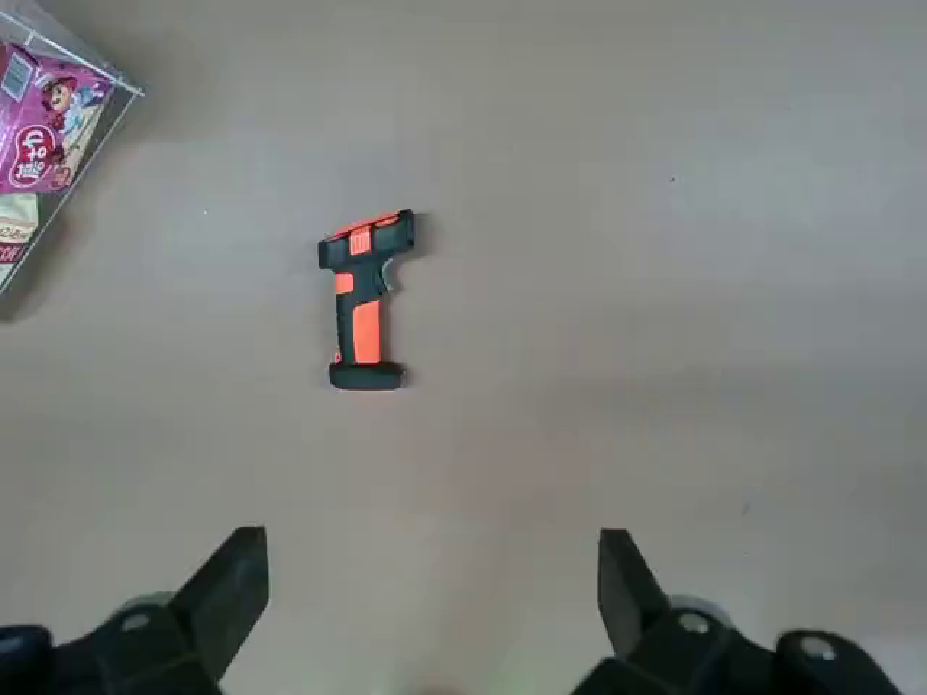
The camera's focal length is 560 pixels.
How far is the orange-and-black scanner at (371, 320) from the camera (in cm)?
58.3
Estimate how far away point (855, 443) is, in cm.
64.7
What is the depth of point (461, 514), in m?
0.669
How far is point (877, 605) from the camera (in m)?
0.681
